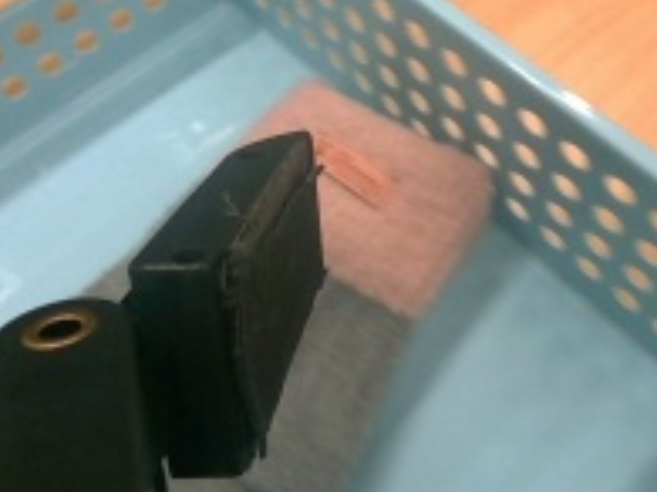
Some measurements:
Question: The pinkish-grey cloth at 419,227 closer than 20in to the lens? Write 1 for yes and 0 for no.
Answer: 1

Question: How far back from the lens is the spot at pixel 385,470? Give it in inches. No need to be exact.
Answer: 9in

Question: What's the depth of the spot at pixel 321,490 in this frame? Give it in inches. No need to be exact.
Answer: 9in

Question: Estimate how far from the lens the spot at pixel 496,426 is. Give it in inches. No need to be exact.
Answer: 9in

